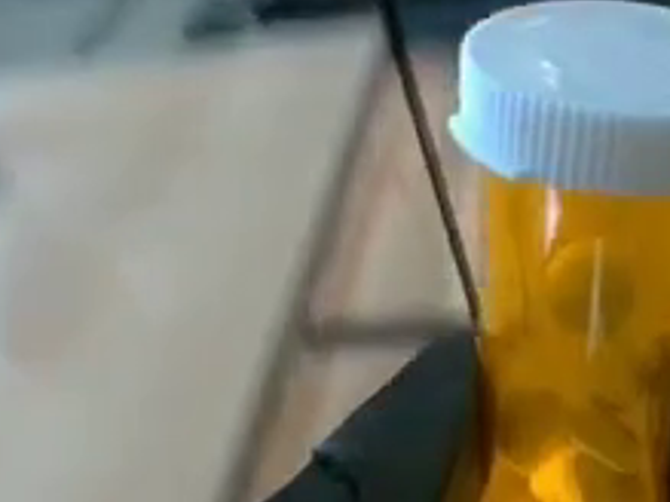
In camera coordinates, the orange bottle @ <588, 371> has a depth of 8.8 centimeters.
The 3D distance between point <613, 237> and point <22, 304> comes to 20.9 centimeters.
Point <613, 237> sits 8.1 centimeters from the camera.
